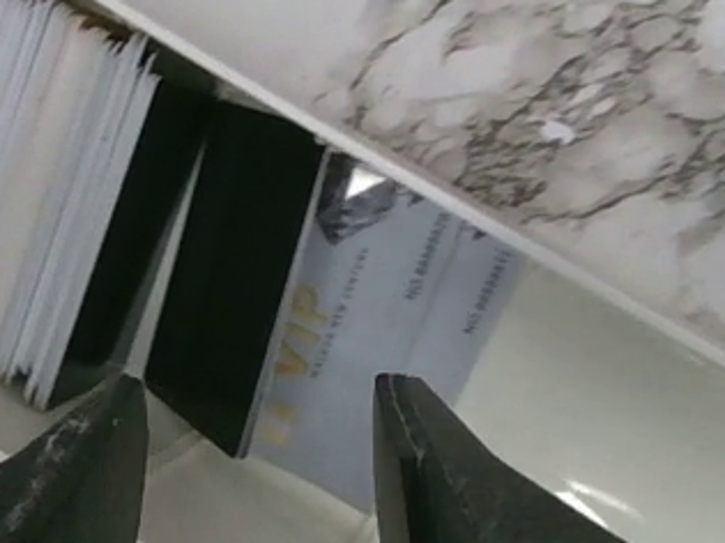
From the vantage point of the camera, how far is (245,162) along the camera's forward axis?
0.27m

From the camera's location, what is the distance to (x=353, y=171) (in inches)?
10.59

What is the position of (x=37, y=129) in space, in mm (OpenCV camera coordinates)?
(-76, -33, 231)

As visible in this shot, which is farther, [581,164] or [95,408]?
[581,164]

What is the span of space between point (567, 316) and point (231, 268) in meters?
0.09

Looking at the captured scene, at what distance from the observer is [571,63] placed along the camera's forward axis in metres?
0.27

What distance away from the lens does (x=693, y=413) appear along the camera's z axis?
0.880 feet

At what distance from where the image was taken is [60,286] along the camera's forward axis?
23.3 cm

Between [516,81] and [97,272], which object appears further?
[516,81]

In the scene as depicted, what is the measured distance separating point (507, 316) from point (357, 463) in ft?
0.20

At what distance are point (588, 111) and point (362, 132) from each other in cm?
6.1

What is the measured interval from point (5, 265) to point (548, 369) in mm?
143

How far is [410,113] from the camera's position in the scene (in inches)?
10.84

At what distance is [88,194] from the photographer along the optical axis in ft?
0.76

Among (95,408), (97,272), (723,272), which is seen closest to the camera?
(95,408)

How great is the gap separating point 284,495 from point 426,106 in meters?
0.12

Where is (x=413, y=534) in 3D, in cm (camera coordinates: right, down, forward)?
(0.6, 3.2, 12.0)

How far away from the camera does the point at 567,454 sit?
0.897ft

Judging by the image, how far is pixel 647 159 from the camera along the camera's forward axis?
268mm

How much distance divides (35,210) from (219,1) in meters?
0.09

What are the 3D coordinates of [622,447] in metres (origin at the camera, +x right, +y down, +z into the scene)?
(0.069, 0.047, 0.272)

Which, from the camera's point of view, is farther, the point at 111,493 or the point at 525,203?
the point at 525,203

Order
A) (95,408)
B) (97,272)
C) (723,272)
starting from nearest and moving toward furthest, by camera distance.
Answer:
1. (95,408)
2. (97,272)
3. (723,272)
